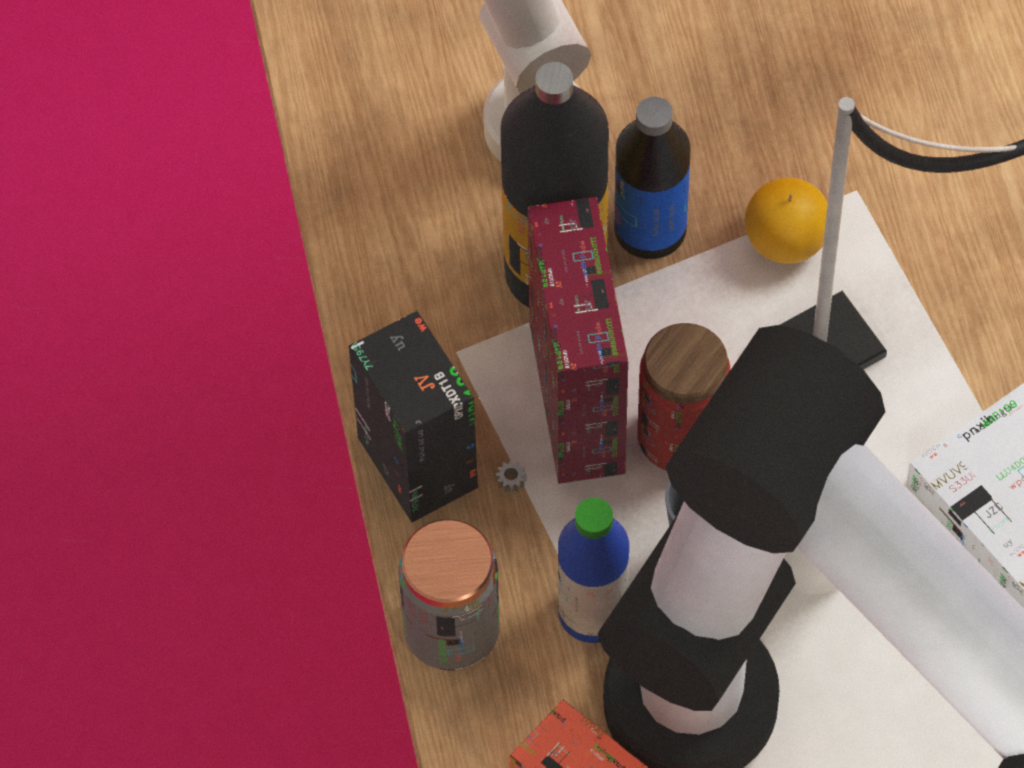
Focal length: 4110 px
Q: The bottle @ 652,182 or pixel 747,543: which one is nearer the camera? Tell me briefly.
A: Pixel 747,543 is closer.
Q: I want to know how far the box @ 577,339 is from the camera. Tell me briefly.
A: Roughly 3.3m from the viewpoint.
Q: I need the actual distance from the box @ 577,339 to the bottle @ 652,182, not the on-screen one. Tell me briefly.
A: Straight line: 0.2m.
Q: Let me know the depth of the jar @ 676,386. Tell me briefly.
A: The depth is 3.3m.
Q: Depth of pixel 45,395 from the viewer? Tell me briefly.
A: Somewhere near 4.5m.
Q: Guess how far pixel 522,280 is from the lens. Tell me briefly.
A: Maybe 3.5m.
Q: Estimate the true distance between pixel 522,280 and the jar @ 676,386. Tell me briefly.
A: Around 0.2m, point to point.
